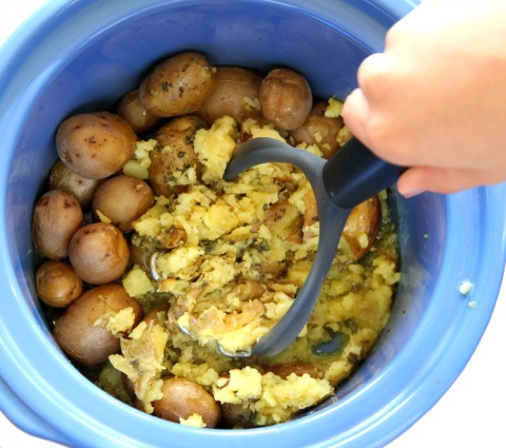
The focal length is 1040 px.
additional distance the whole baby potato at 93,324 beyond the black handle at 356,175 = 114 mm
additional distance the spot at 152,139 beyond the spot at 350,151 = 148 mm
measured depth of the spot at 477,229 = 540 mm
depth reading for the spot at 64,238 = 572 mm
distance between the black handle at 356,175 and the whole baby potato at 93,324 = 190 mm
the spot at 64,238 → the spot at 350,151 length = 194 mm
